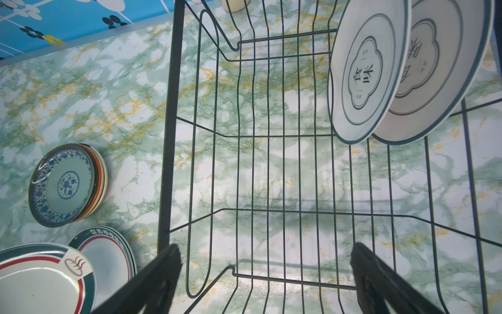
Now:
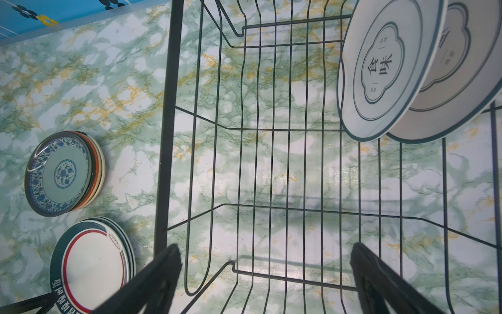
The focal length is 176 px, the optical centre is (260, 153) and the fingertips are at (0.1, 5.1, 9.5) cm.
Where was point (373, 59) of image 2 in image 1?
[357, 69]
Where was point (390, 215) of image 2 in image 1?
[382, 214]
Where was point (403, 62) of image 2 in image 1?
[382, 71]
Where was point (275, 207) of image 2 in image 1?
[272, 210]
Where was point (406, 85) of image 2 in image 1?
[386, 90]
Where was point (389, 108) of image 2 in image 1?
[373, 112]
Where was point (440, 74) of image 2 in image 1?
[417, 81]
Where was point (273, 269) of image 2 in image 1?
[272, 272]
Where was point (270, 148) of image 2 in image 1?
[266, 154]
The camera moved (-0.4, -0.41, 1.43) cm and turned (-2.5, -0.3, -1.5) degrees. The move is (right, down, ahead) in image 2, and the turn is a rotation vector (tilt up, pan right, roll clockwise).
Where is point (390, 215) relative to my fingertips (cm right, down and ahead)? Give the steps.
Same point in image 1: (382, 214)
Lens distortion: small, but non-square pixels can throw off triangulation
Depth by eye ~ 24.4 cm
Right of the camera ~ 17.9 cm
Down from the camera ~ 8.0 cm
Offset = (right, down, depth) - fingertips = (17.9, 8.0, 24.4) - (0.1, 5.1, 9.5) = (17.8, 2.9, 14.9) cm
If I closed now, would that point be between the fingertips? no
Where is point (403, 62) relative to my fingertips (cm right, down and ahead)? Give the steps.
Same point in image 1: (382, 71)
Lens distortion: small
Corrected for the turn = (382, 71) rotated by (2.5, 0.3, 1.5) degrees = (388, 64)
Shift in x = 388 - 403 = -15 px
Pixels from centre = 388 - 260 = 128 px
Depth = (focal length * move right - pixels from centre * move ahead) / shift = (176 * (-0.4) - 128 * 1.43) / (-15) = (-70.4 - 183.04) / (-15) = -253.44 / (-15) = 16.9 cm
Right of the camera ~ 13.7 cm
Down from the camera ~ -8.2 cm
Offset = (right, down, depth) - fingertips = (13.7, -8.2, 16.9) - (0.1, 5.1, 9.5) = (13.6, -13.3, 7.4) cm
If I closed now, would that point be between the fingertips? no
